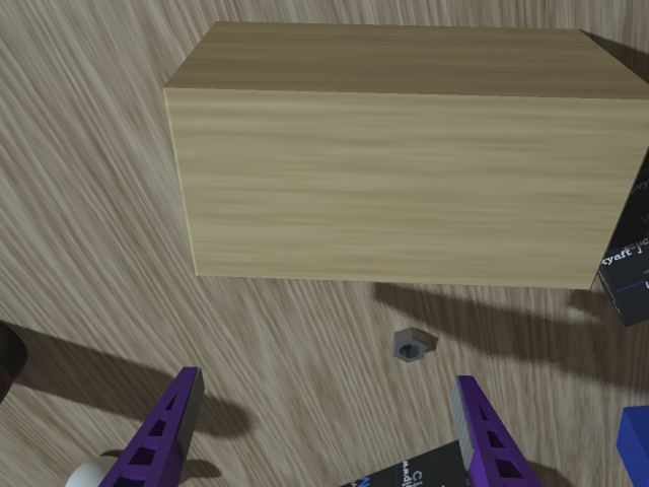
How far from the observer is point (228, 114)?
109 millimetres

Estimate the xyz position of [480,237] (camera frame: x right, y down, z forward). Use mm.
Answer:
(37, -1, 125)

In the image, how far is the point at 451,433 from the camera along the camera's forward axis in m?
0.26

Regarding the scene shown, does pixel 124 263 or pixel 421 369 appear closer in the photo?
pixel 124 263

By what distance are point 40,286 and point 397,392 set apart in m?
0.16

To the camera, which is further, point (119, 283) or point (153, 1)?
point (119, 283)

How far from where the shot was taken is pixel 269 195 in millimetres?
120

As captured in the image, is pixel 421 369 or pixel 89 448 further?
pixel 89 448

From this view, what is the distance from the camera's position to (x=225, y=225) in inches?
4.95

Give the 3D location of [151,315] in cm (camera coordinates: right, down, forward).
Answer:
(-7.3, 3.0, 22.1)

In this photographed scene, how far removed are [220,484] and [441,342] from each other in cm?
16.3

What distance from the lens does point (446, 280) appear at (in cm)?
13.3

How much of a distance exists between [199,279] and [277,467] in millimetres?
135

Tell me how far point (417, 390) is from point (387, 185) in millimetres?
152

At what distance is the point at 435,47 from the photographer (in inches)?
5.17

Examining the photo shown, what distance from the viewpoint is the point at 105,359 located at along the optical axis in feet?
0.79

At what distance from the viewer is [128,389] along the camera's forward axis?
252 mm

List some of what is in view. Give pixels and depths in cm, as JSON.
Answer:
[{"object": "block", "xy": [405, 152], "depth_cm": 11.2}, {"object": "nut", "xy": [409, 350], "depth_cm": 22.4}]
